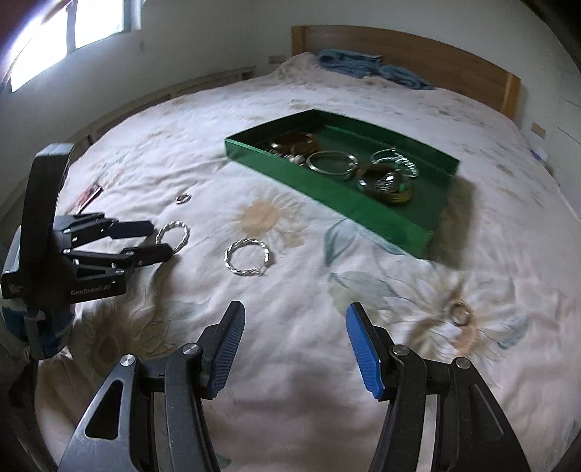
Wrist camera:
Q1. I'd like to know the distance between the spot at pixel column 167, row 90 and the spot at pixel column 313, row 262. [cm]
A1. 166.1

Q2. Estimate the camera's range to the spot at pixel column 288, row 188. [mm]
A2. 248

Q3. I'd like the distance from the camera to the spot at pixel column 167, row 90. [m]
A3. 1.063

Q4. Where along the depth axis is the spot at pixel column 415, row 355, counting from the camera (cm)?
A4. 6.8

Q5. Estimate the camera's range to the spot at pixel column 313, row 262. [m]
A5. 0.181

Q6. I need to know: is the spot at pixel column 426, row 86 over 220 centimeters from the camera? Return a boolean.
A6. False

